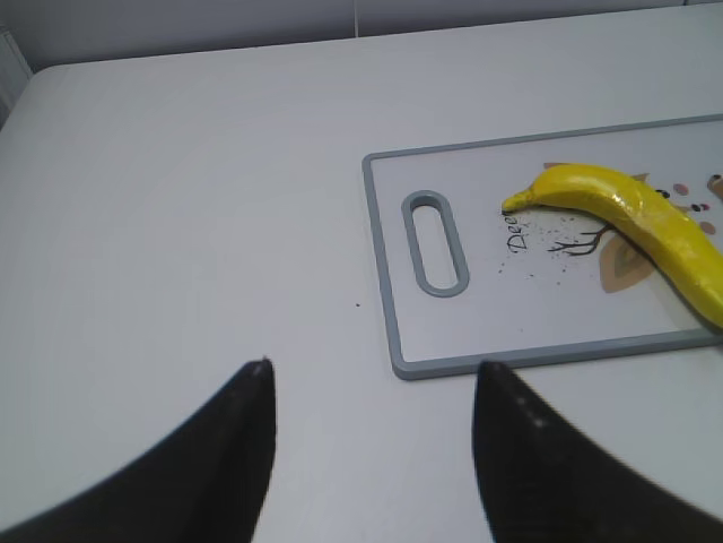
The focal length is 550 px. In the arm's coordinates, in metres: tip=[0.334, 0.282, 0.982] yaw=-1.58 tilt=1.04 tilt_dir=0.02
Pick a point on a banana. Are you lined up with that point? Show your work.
Banana: pixel (671, 238)
Going straight down, the gripper lands: below the image
Offset right in the image ≈ 0.203 m
Offset up in the image ≈ 0.209 m
Image right, in the arm's axes = (cos(yaw), sin(yaw)) = (cos(-1.58), sin(-1.58)) = (-0.009, -1.000)
Image up, in the arm's axes = (-sin(yaw), cos(yaw)) = (1.000, -0.009)
Move = offset right · image right + offset up · image up = 0.203 · (-0.009, -1.000) + 0.209 · (1.000, -0.009) = (0.207, -0.205) m
Target = tip + move = (0.334, 0.282) + (0.207, -0.205) = (0.541, 0.077) m
Distance to move = √(0.207² + (-0.205)²) = 0.291 m
Lined up (within 0.02 m)? 0.291 ≥ 0.02, so no
